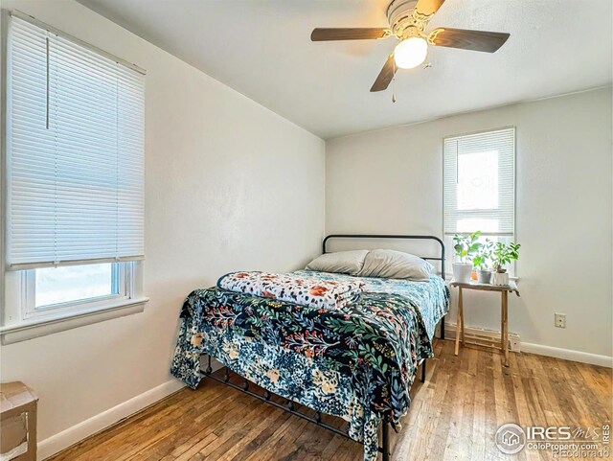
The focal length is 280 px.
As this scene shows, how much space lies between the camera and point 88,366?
5.11ft

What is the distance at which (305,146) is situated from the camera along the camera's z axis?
3.47 meters

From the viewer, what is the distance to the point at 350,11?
1561 mm

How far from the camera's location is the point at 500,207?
2.81 metres

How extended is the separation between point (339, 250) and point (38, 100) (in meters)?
3.12

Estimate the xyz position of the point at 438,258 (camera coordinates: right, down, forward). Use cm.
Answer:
(147, 31, 308)

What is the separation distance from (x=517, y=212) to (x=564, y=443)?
1.93 metres

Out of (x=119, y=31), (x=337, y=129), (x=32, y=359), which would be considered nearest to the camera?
(x=32, y=359)

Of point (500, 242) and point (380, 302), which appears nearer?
point (380, 302)

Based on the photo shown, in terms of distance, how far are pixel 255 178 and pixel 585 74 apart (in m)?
2.89

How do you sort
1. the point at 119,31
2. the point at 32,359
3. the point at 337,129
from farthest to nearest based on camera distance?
the point at 337,129, the point at 119,31, the point at 32,359

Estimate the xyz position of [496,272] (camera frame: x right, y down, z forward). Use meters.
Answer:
(1.79, 0.40, 2.58)

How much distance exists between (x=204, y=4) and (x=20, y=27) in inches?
34.3

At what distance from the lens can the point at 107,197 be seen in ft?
5.26

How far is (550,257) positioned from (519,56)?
182 cm

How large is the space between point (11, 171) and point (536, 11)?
2.84m

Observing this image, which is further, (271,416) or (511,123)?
(511,123)

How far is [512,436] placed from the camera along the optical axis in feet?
5.20

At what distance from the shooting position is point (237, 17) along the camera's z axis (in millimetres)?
1622

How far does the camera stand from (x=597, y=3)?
149cm

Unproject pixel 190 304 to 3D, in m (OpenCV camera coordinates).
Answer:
(-0.84, 0.53, 1.99)

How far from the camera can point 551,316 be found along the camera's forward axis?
103 inches

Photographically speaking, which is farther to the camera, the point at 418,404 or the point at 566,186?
the point at 566,186
